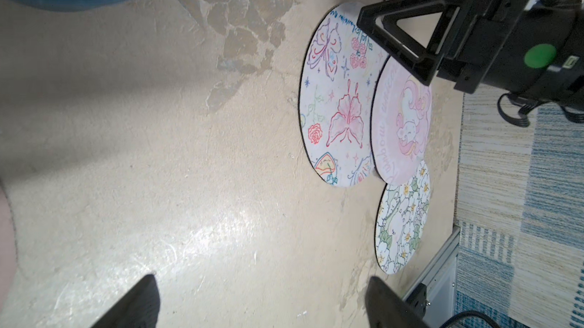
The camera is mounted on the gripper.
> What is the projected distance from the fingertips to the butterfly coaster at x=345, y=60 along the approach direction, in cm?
~19.5 cm
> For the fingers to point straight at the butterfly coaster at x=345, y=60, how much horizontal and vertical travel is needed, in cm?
right: 7.4 cm, up: 5.6 cm
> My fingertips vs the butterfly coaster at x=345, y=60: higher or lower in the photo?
lower
